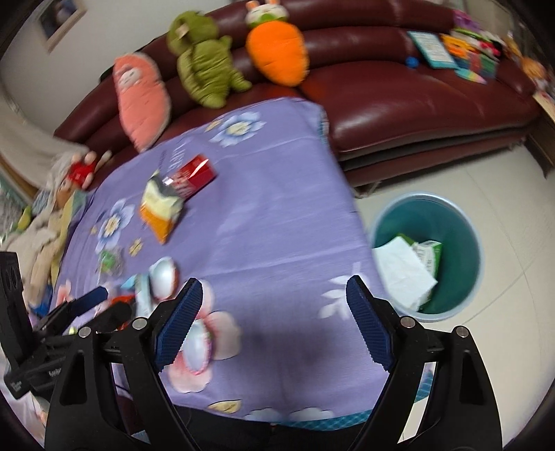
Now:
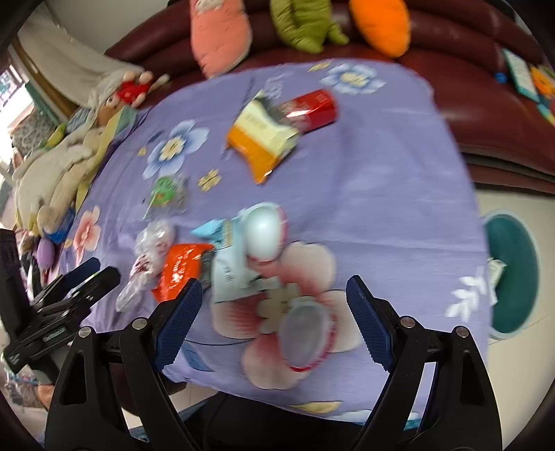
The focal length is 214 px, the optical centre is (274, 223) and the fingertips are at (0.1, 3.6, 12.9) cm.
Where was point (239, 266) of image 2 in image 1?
[148, 305]
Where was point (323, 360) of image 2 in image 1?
[211, 366]
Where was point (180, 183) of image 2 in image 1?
[118, 253]
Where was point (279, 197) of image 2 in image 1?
[175, 251]
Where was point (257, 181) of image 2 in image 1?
[161, 242]
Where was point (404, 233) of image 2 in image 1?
[265, 256]
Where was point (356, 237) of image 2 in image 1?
[226, 268]
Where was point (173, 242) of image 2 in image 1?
[117, 297]
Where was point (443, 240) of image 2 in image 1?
[306, 251]
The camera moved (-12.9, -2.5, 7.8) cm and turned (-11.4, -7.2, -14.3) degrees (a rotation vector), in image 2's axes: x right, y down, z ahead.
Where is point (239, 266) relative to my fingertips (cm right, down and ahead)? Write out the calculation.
Same point in image 1: (148, 305)
Lens distortion: too large to triangulate
Estimated depth ≈ 20.9 cm
Right of the camera = (x - centre x) * depth / focal length = (239 - 274) * 20.9 / 214 = -3.4 cm
Down from the camera = (y - centre y) * depth / focal length = (266 - 223) * 20.9 / 214 = 4.2 cm
Offset = (right, down, depth) - fingertips = (-3.4, 4.2, 20.9) - (0.1, 3.6, 12.9) = (-3.5, 0.6, 8.0) cm
Is that point where the fingertips would close? no
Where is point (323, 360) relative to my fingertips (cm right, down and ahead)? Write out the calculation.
Same point in image 1: (211, 366)
Lens distortion: too large to triangulate
Estimated depth ≈ 18.1 cm
Right of the camera ≈ 5.0 cm
Down from the camera ≈ 13.9 cm
Offset = (right, down, depth) - fingertips = (5.0, 13.9, 18.1) - (0.1, 3.6, 12.9) = (4.9, 10.3, 5.2) cm
Is that point where the fingertips would close? no
